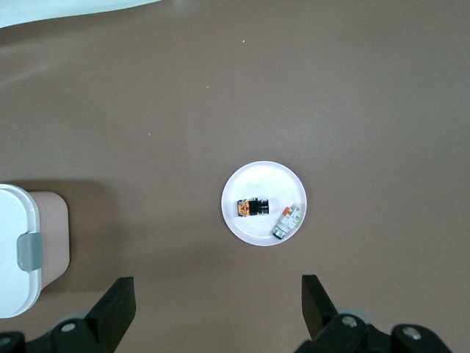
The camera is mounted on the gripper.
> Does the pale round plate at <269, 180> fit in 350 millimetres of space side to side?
Yes.
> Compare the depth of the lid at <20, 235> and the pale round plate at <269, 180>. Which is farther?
The pale round plate.
